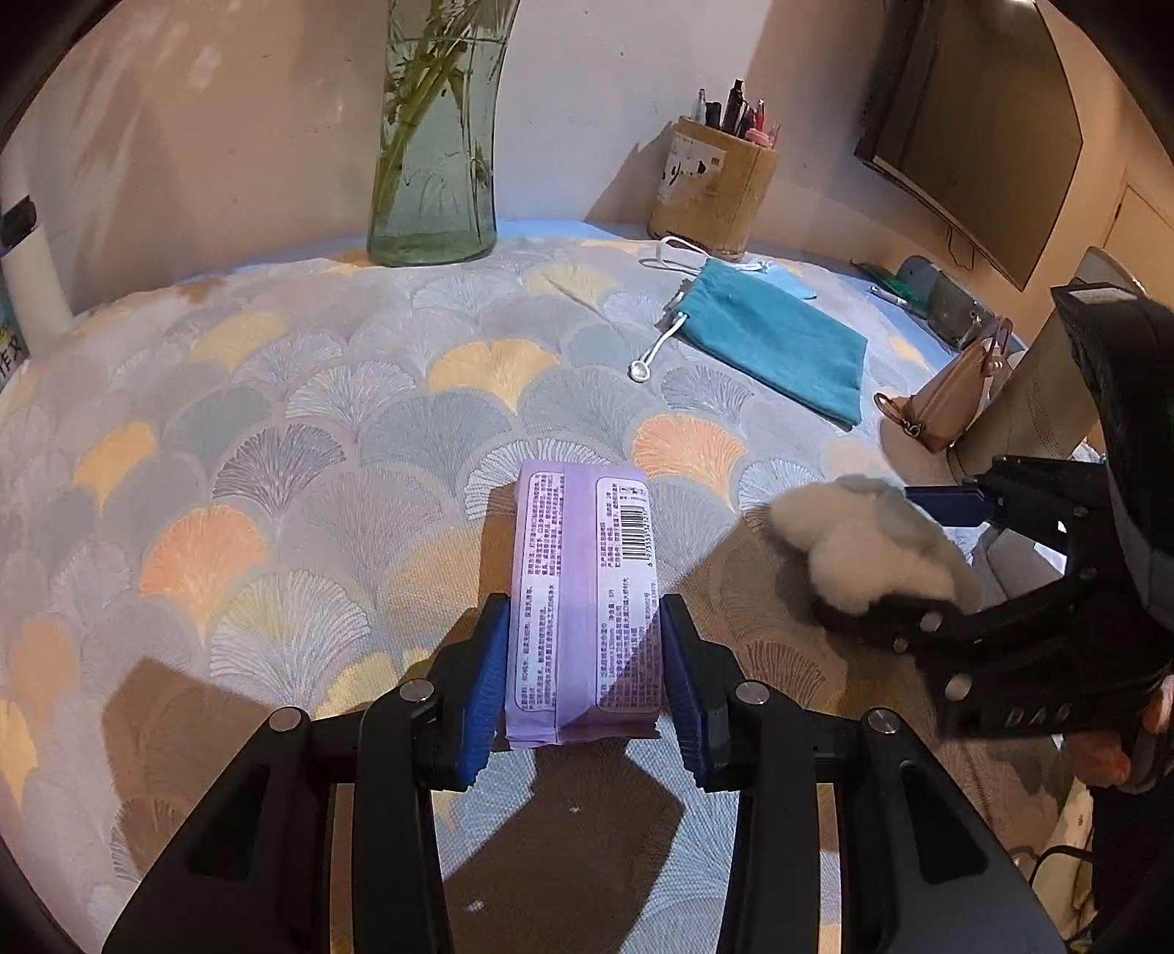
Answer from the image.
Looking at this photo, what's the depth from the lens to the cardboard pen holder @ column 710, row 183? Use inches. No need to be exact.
approx. 11 in
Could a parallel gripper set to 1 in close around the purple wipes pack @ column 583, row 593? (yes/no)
no
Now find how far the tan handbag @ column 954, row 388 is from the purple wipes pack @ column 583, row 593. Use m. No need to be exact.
approx. 0.26 m
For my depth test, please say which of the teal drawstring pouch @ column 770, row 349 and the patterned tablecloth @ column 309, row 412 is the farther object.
the teal drawstring pouch
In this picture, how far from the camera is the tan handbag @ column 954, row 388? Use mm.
approx. 200 mm
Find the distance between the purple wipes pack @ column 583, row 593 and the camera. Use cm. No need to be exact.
approx. 11 cm
